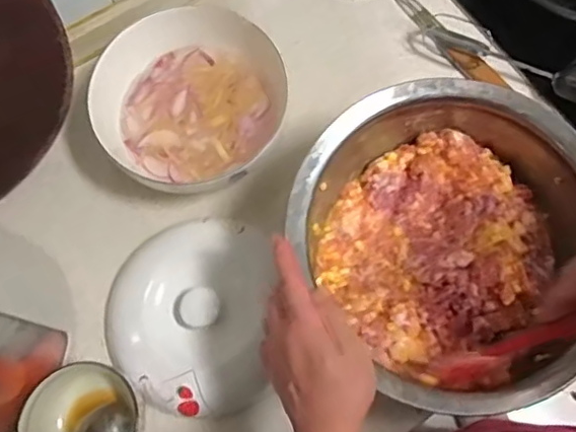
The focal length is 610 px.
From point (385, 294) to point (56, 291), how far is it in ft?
1.102

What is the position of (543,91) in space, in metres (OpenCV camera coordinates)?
(0.305, -0.148, 0.692)

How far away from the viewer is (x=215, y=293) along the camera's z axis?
632mm

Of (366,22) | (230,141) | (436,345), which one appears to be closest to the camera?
(436,345)

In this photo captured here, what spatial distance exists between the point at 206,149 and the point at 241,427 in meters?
0.287

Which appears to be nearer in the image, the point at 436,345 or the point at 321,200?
the point at 436,345

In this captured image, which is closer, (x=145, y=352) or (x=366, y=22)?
(x=145, y=352)

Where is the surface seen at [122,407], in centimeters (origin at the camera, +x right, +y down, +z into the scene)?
(-15.2, 17.8, 61.1)

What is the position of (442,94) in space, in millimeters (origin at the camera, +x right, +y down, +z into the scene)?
(146, -114, 553)

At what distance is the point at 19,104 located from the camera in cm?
59.9

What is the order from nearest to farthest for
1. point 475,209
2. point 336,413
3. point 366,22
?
point 336,413 < point 475,209 < point 366,22

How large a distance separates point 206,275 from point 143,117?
0.637ft

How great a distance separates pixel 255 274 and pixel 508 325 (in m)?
0.254

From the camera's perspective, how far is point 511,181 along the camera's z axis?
59.1cm

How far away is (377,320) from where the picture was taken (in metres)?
0.533

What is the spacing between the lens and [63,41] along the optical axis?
58.8 centimetres

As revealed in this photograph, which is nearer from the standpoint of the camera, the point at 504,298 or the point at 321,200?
the point at 504,298

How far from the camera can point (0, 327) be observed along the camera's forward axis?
1.790 feet

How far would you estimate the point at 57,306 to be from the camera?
64.7cm

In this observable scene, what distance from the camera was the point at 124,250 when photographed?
683mm

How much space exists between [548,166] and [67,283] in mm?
503

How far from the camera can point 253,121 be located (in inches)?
26.72

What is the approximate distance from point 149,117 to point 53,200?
0.139 m
